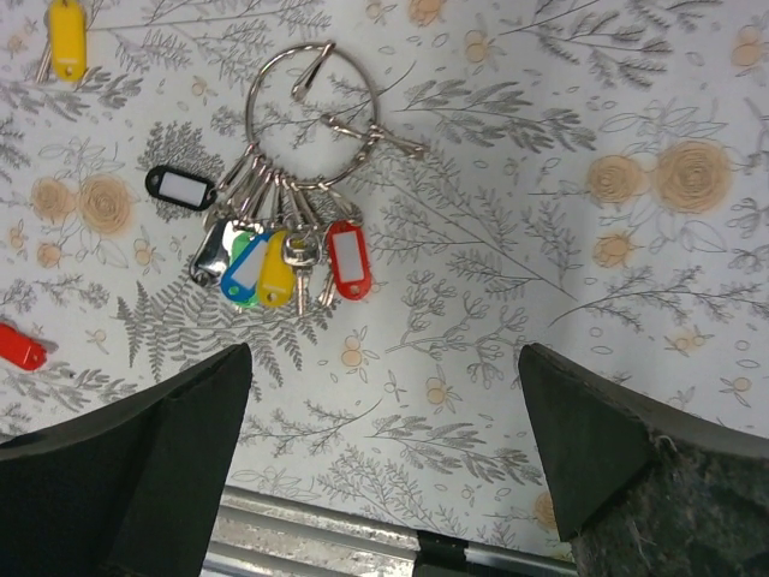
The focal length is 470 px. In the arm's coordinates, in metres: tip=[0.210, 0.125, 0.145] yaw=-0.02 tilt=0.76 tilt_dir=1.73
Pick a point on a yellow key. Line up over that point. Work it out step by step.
Yellow key: pixel (276, 283)
Spot straight below the gripper: (428, 295)
Offset right in the image ≈ -0.093 m
Offset up in the image ≈ 0.007 m
Image right, in the arm's axes = (cos(yaw), sin(yaw)) = (cos(-0.02), sin(-0.02)) = (1.000, -0.020)
Image up, in the arm's axes = (-sin(yaw), cos(yaw)) = (0.020, 1.000)
Move = offset right × image right + offset up × image up = -0.093 × (1.000, -0.020) + 0.007 × (0.020, 1.000) = (-0.093, 0.009) m
Goal = tip + move = (0.210, 0.125) + (-0.093, 0.009) = (0.117, 0.134) m
Distance to move = √((-0.093)² + 0.009²) = 0.093 m
Lined up before the move (within 0.02 m)? 0.093 ≥ 0.02, so no
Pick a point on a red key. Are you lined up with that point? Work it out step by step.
Red key: pixel (19, 349)
Spot straight below the gripper: (428, 295)
Offset right in the image ≈ -0.289 m
Offset up in the image ≈ -0.043 m
Image right, in the arm's axes = (cos(yaw), sin(yaw)) = (cos(-0.02), sin(-0.02)) = (1.000, -0.020)
Image up, in the arm's axes = (-sin(yaw), cos(yaw)) = (0.020, 1.000)
Move = offset right × image right + offset up × image up = -0.289 × (1.000, -0.020) + (-0.043) × (0.020, 1.000) = (-0.290, -0.037) m
Goal = tip + move = (0.210, 0.125) + (-0.290, -0.037) = (-0.080, 0.088) m
Distance to move = √((-0.290)² + (-0.037)²) = 0.292 m
Lined up (within 0.02 m)? 0.292 ≥ 0.02, so no
